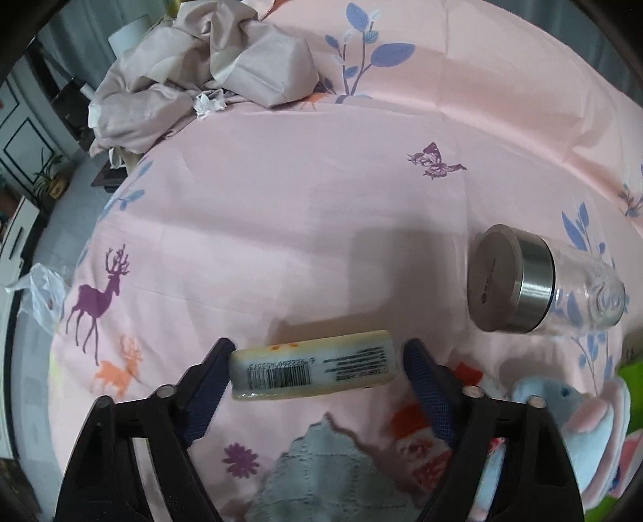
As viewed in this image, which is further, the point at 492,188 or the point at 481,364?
the point at 492,188

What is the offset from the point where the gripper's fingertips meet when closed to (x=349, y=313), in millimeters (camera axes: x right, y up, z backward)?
(17, 12, -25)

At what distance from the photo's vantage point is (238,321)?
15.7cm

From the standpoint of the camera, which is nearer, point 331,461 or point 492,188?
point 331,461

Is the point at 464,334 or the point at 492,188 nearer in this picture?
the point at 464,334

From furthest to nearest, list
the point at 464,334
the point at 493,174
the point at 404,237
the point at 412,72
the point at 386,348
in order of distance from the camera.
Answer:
the point at 412,72 > the point at 493,174 > the point at 404,237 > the point at 464,334 > the point at 386,348

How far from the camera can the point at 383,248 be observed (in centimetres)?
17.0

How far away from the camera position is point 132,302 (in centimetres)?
16.5

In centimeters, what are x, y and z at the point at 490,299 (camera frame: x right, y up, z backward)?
(10.1, -1.5, -12.1)

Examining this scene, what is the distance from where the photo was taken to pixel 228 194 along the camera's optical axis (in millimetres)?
196

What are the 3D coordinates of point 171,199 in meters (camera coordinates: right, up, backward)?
(-0.143, 0.073, -0.201)

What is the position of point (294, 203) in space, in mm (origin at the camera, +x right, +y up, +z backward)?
(-20, 55, -188)

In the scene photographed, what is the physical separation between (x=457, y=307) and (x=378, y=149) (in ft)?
0.518

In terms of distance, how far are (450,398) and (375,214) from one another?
0.144 m

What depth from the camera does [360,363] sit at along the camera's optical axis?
0.098 metres

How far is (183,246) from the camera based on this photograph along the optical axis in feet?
0.591

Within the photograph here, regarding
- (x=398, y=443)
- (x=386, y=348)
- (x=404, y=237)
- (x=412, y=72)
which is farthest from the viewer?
(x=412, y=72)

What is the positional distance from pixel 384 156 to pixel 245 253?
0.493ft

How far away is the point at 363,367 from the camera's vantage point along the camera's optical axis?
97mm

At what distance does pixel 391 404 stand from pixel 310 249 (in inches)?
4.56

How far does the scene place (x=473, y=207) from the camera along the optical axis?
177mm

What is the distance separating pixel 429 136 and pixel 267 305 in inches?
9.21

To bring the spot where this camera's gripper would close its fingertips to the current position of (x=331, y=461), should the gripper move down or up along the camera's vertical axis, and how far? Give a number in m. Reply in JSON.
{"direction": "down", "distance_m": 0.074}

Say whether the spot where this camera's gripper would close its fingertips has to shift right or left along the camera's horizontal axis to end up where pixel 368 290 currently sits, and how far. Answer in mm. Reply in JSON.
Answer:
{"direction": "right", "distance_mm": 30}

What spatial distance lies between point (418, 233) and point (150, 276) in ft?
0.709

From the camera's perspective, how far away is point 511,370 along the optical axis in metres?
0.128

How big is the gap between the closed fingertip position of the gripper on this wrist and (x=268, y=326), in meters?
0.043
